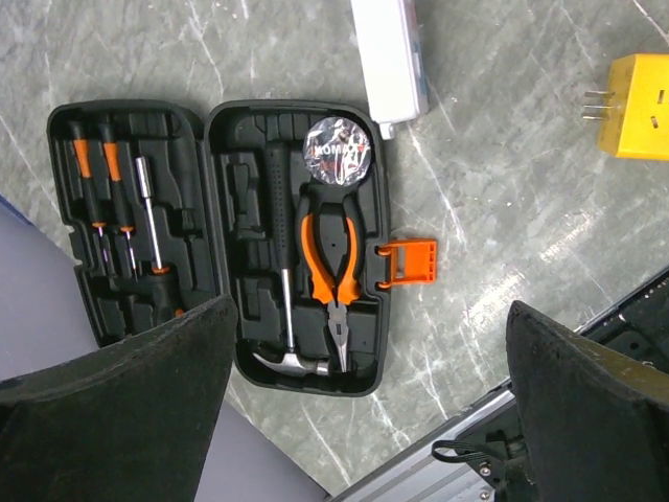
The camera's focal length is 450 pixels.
Toward the yellow cube socket at [666, 112], the tool case at [207, 157] needs a camera-frame move of 12 inches right, 0 inches up and 4 inches back.
In image terms, the vertical direction the white power strip must move to reach the yellow cube socket is down.
The photo shows the tool case at [207, 157], relative to the white power strip, on the left.
